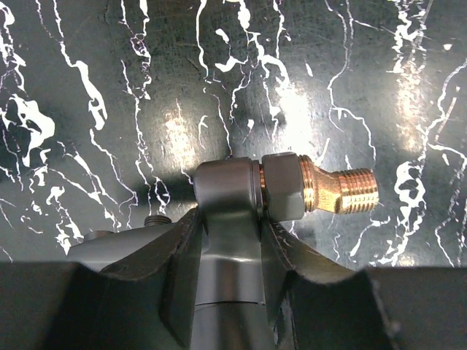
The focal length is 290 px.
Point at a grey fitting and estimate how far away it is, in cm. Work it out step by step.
Position in the image: (282, 170)
Edges: (280, 154), (288, 220)
Span in pixels = sqrt((288 - 280)**2 + (220 - 154)**2) = 66 px
True span ~ 2.8 cm
Depth = focal length * true span / span in pixels = 290 * 2.8 / 66 = 12.3 cm
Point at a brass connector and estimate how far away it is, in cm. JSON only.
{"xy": [349, 191], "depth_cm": 12.1}
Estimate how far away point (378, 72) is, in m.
0.21
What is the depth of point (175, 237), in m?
0.10
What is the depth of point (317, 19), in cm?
20.2
